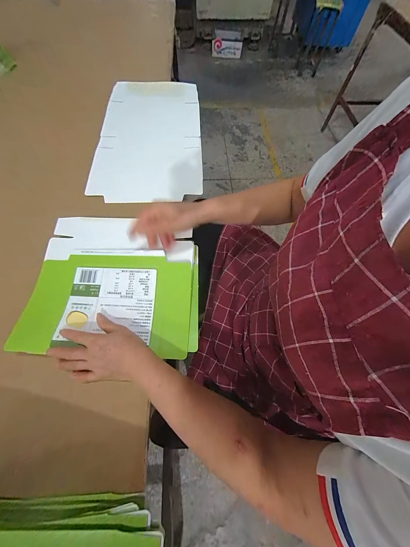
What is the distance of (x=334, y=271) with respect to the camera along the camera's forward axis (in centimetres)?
15.5

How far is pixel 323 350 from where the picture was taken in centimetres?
15.1

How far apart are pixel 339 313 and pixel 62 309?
416 millimetres

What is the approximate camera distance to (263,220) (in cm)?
38.7

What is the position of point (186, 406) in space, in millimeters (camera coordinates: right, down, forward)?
(-24, 166, 245)

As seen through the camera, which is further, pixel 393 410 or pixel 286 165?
pixel 286 165

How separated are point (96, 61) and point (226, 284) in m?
1.536

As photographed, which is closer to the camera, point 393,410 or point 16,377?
point 393,410

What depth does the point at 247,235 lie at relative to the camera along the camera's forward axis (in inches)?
19.66

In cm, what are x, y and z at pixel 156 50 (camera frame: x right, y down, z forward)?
(-27.2, -124.4, 108.8)

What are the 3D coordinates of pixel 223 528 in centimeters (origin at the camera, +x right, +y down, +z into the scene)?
(6.8, 93.4, 71.6)

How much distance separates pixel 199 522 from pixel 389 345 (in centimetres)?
106.8

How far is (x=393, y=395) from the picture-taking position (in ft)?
0.362

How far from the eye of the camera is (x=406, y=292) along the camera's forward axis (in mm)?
117

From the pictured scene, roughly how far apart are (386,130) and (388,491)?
264mm

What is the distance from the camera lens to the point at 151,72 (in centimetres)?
118.8

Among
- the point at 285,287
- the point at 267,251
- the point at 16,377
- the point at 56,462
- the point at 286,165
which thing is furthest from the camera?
the point at 286,165

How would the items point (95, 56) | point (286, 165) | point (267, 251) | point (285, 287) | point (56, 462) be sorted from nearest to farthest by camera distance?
point (285, 287), point (56, 462), point (267, 251), point (95, 56), point (286, 165)

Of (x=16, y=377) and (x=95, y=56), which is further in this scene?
(x=95, y=56)

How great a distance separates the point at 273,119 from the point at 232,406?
2229 mm

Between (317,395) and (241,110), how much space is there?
7.424 ft

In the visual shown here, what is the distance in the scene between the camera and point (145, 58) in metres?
1.128

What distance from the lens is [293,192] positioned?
36.1cm
